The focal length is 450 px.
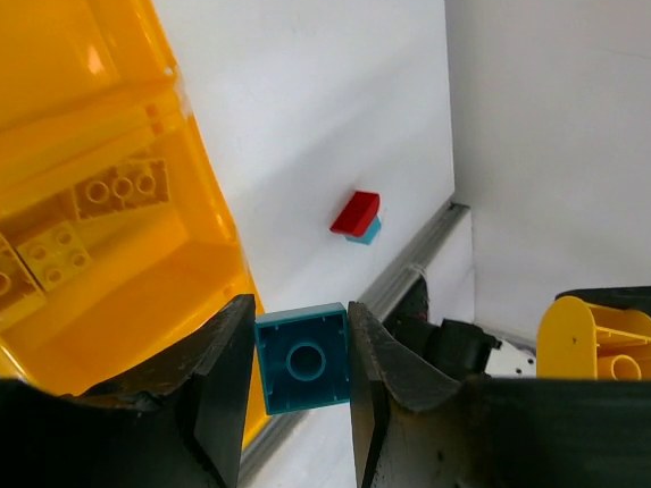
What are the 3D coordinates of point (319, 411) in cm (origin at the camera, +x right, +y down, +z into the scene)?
(-0.7, 20.8, 54.5)

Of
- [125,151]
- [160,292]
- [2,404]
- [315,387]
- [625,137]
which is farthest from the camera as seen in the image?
[625,137]

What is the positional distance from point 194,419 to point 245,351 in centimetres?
5.2

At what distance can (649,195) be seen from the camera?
63.4 cm

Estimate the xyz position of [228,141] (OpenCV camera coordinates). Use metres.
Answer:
(-0.080, -0.084, 0.369)

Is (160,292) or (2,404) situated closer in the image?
(2,404)

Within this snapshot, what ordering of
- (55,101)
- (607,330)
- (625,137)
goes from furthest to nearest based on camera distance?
(625,137) > (55,101) > (607,330)

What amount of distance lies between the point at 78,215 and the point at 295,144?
8.73 inches

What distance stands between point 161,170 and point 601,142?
60.9cm

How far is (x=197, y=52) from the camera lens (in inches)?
13.03

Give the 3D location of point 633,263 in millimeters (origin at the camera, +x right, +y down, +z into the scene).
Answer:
(482, 31, 699)

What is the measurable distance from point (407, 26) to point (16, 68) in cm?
44.7

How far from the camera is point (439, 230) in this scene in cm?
76.1

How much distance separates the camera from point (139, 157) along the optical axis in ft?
0.94

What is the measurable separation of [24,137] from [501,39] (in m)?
0.63

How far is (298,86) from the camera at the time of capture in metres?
0.42

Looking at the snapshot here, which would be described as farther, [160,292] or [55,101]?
[160,292]

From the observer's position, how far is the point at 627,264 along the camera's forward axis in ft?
2.31

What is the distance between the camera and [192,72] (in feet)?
1.09

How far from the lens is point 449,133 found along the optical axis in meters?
0.71

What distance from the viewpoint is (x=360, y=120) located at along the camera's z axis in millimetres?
512

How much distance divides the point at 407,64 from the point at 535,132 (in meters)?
0.25

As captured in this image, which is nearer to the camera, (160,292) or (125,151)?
(125,151)
